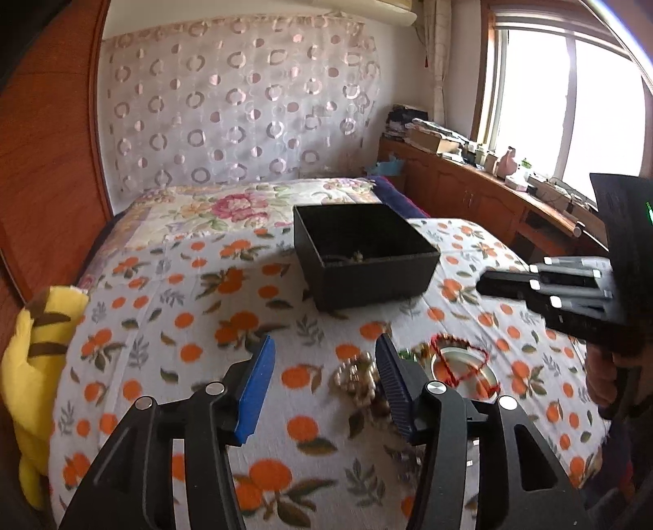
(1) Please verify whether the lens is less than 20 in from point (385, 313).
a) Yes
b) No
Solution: a)
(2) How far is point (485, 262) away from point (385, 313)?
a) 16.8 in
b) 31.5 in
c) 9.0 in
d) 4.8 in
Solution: c)
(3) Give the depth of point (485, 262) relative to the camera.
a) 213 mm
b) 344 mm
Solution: b)
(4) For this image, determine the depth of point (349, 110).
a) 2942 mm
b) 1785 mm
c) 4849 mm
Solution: b)
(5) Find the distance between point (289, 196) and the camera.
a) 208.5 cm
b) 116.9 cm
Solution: b)
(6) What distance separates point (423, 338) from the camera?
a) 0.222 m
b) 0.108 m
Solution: a)
